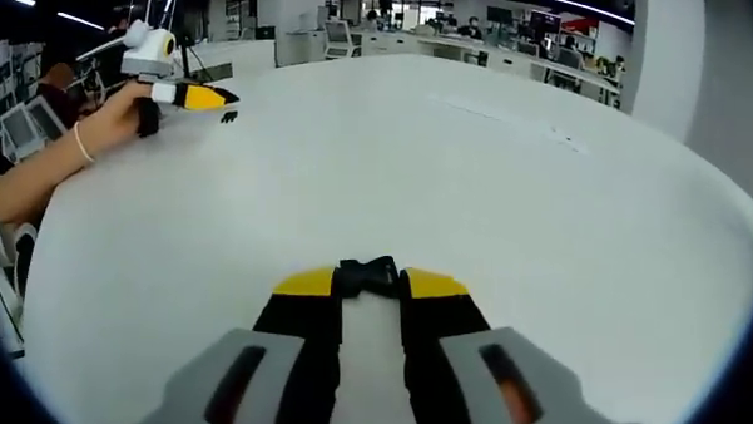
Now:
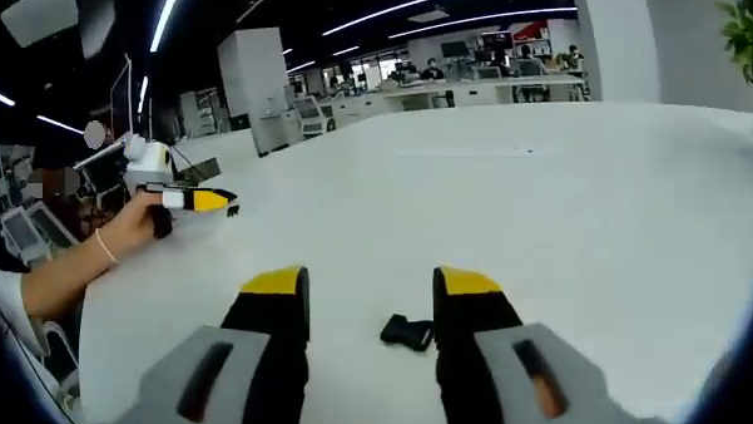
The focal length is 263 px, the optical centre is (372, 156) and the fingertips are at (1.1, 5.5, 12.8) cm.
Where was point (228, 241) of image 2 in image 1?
[214, 149]
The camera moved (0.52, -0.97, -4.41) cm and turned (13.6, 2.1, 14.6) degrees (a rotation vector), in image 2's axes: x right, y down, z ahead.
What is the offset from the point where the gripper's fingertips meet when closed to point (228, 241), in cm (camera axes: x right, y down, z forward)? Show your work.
Same point in image 1: (214, 149)
Lens distortion: too large to triangulate
Estimated depth ≈ 27.6 cm
Right of the camera ≈ -17.7 cm
Down from the camera ≈ 10.4 cm
Offset = (right, down, depth) - fingertips = (-17.7, 10.4, 27.6) - (1.1, 5.5, 12.8) = (-18.8, 4.9, 14.8) cm
Would the fingertips close on that exact spot? no
